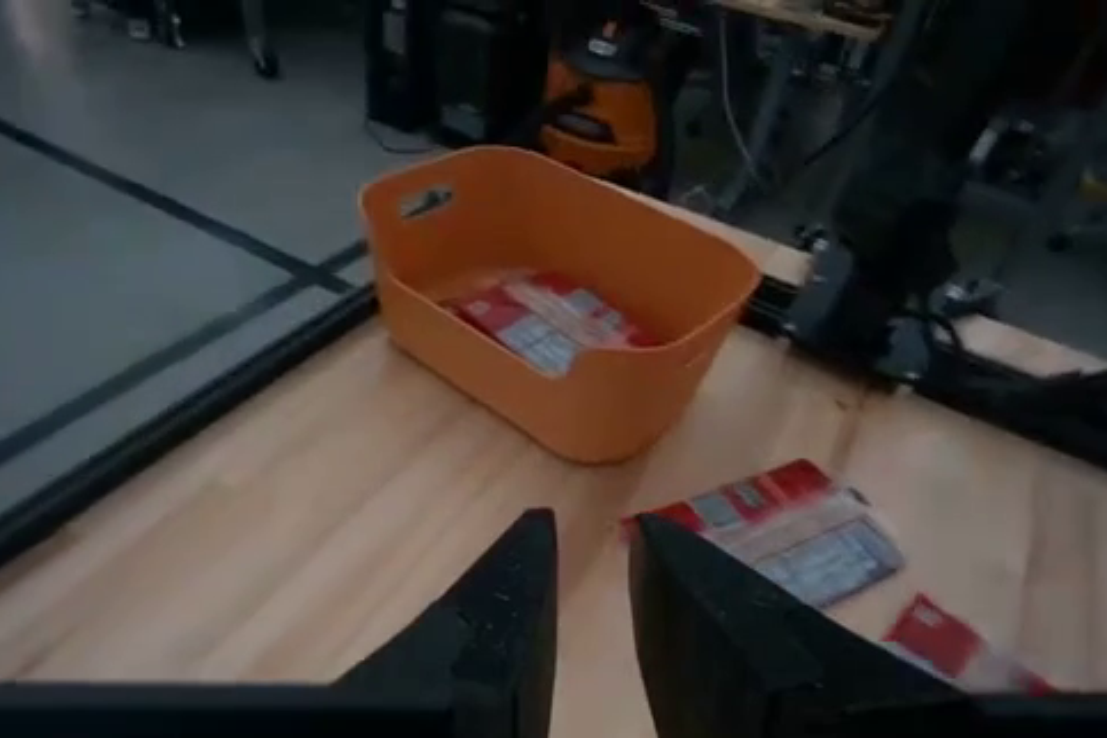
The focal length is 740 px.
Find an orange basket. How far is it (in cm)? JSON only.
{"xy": [487, 209], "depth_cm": 66.2}
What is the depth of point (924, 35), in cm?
52.6
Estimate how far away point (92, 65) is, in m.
3.405
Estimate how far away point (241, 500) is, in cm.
47.4
